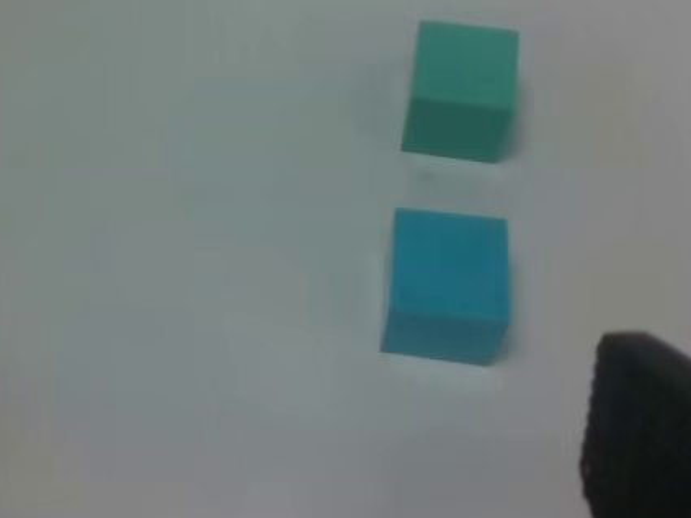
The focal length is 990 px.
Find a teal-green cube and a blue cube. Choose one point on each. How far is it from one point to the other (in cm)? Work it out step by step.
Teal-green cube: at (461, 90), depth ~ 38.4 cm
Blue cube: at (448, 285), depth ~ 33.9 cm
Offset in the image plane ~ 7.0 cm
Depth offset = 38.4 - 33.9 = 4.5 cm
Distance = sqrt(offset in the image plane**2 + depth offset**2) = sqrt(7.0**2 + 4.5**2) = 8.3 cm
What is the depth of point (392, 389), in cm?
35.4
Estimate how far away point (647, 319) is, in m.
0.36
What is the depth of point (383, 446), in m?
0.34
